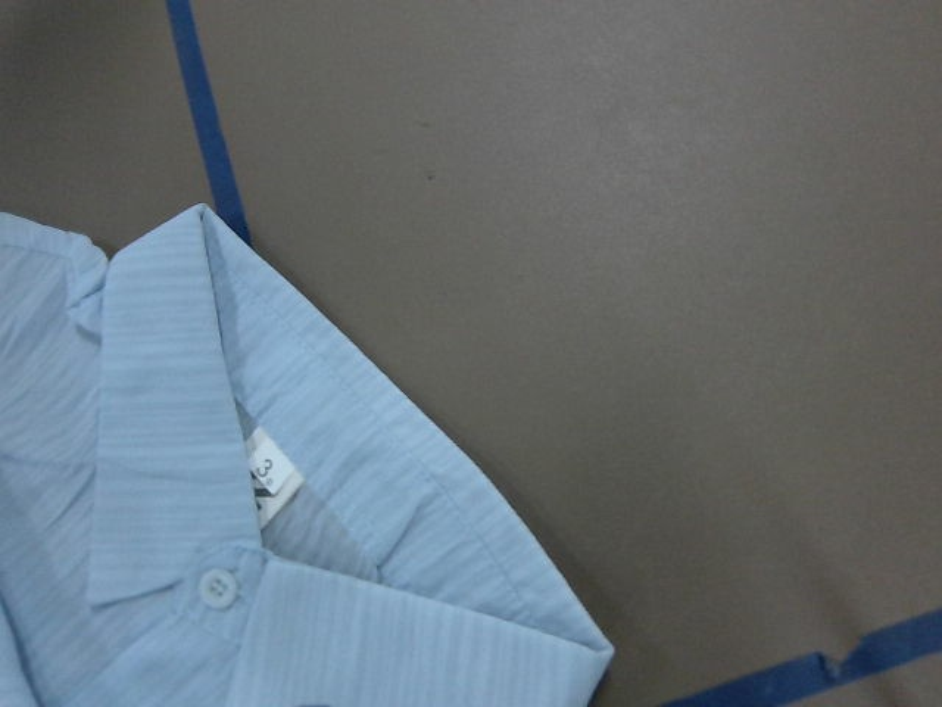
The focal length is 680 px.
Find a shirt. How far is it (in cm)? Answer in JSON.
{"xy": [168, 578], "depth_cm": 21.9}
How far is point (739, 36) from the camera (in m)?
0.237
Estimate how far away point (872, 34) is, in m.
0.230
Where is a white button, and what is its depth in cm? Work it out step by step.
Location: (217, 585)
Opposite edges: (218, 569), (218, 609)
Size in pixels = 609 - 569 = 40 px
Real size ≈ 1.2 cm
Depth = focal length · real size / size in pixels = 680 · 1.2 / 40 = 20.4 cm
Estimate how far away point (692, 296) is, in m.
0.217
